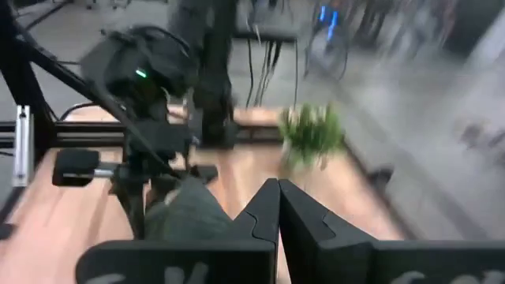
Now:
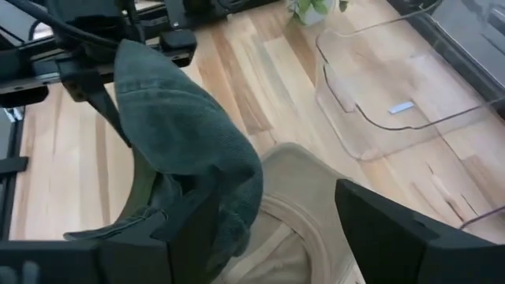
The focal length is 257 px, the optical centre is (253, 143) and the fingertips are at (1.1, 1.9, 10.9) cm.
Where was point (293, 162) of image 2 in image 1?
out of view
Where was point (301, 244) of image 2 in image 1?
out of view
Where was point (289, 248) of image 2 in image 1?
out of view
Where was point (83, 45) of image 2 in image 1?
[144, 160]
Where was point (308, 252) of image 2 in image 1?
out of view
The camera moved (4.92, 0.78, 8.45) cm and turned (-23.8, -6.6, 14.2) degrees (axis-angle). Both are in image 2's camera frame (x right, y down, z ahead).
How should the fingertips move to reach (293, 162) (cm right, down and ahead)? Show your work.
Match in image 1: out of view, so can't triangulate
Estimated depth ≈ 37.1 cm
Right of the camera = (x - centre x) × depth / focal length = (293 - 253) × 37.1 / 257 = 5.8 cm
Down from the camera = (y - centre y) × depth / focal length = (162 - 143) × 37.1 / 257 = 2.7 cm
From the fingertips = (right, down, depth) - fingertips = (5.8, 2.7, 37.1) - (1.1, 1.9, 10.9) = (4.7, 0.8, 26.2) cm
Would closing now pinch that exact spot? no
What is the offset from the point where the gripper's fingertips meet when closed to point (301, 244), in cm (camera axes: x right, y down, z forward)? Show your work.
Match in image 1: out of view, so can't triangulate
Estimated depth ≈ 32.0 cm
Right of the camera ≈ 6.1 cm
Down from the camera ≈ 12.7 cm
From the fingertips = (right, down, depth) - fingertips = (6.1, 12.7, 32.0) - (1.1, 1.9, 10.9) = (5.0, 10.8, 21.1) cm
Would closing now pinch that exact spot? no
